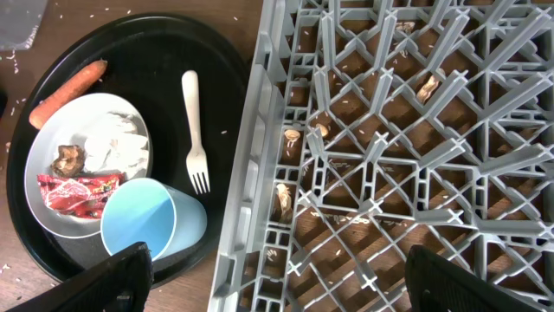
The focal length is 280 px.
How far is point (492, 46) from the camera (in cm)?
29.3
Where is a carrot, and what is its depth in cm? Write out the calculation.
Location: (80, 82)
Edges: (30, 123), (106, 61)
Size in the image = √((106 - 30)² + (123 - 61)²) = 98 px
Actual size ≈ 13.1 cm
Depth = focal length · actual size / size in the image = 280 · 13.1 / 98 = 37.4 cm
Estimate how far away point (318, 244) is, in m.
0.280
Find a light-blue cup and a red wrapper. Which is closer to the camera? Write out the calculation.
Light-blue cup: at (152, 215), depth ≈ 30.7 cm
Red wrapper: at (75, 196), depth ≈ 35.5 cm
Compare the depths: 30.7 < 35.5
Closer to the camera: light-blue cup
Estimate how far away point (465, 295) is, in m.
0.066
